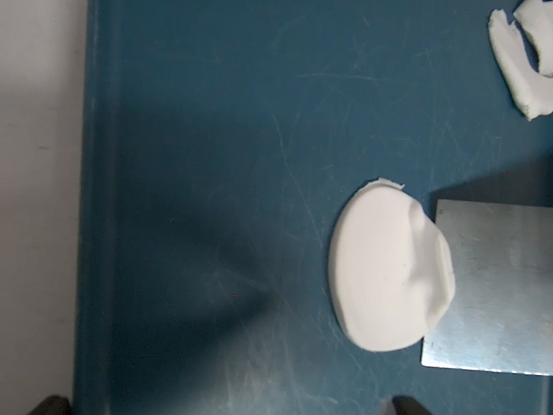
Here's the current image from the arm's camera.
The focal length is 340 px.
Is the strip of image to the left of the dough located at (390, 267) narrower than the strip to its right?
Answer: no
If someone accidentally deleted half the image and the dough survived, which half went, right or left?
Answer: left
